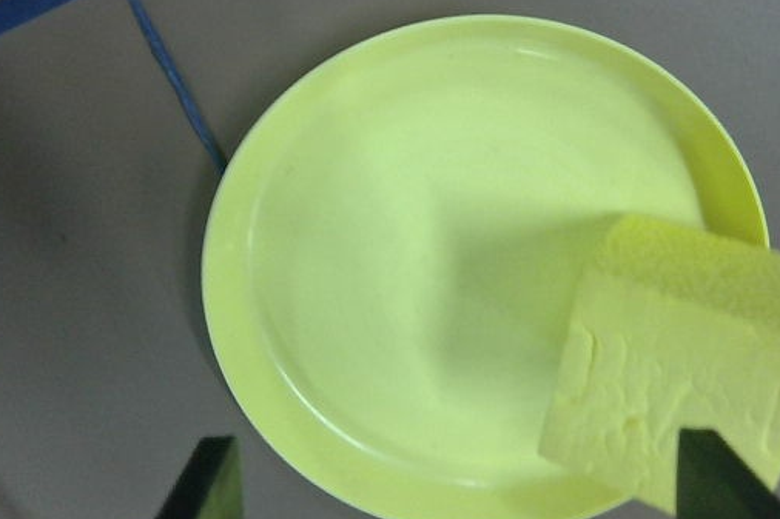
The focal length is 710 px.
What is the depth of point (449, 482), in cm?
27.3
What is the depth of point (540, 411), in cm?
26.8
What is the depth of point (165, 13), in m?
0.235
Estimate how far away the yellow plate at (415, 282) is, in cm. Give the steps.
Physical size ≈ 18.7 cm
Opposite edges: (334, 495), (592, 34)
Size in pixels = √((592 - 334)² + (495 - 34)²) = 528 px
Distance = focal length × physical size / size in pixels = 710 × 18.7 / 528 = 25.1 cm
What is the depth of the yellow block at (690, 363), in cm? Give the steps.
Physical size ≈ 8.3 cm
Opposite edges: (651, 505), (725, 238)
Size in pixels = √((725 - 651)² + (505 - 238)²) = 277 px
Distance = focal length × physical size / size in pixels = 710 × 8.3 / 277 = 21.3 cm
